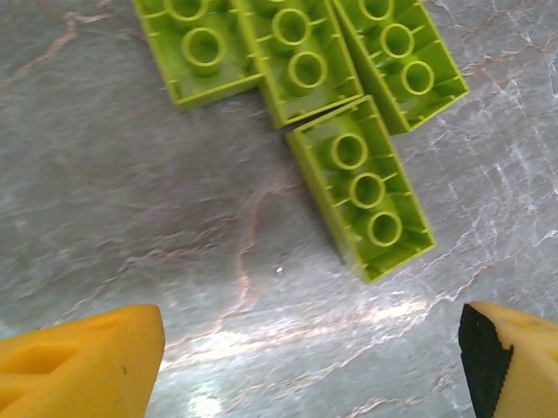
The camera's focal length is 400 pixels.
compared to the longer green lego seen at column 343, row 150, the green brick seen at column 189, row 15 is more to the left in this shot.
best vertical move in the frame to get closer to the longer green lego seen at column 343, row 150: up
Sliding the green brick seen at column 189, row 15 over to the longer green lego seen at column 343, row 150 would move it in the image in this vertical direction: down.
